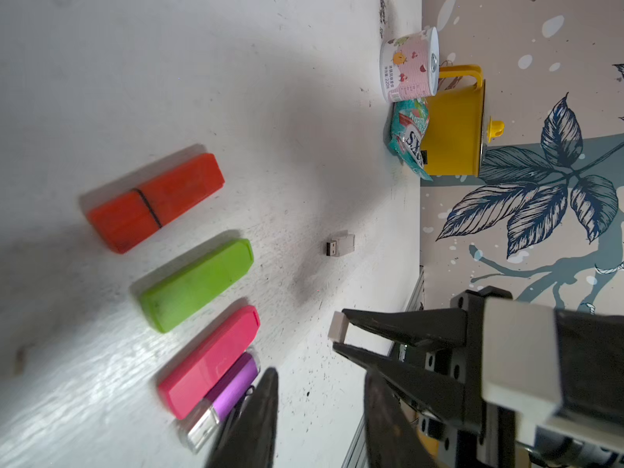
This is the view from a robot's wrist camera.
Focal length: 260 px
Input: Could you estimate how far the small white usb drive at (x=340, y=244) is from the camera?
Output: 9.9 inches
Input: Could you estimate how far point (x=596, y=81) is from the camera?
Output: 18.2 inches
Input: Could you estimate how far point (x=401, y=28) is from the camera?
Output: 16.3 inches
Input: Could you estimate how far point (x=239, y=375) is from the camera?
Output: 6.0 inches
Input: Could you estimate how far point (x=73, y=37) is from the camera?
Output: 3.4 inches
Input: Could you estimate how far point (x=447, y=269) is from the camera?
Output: 28.3 inches
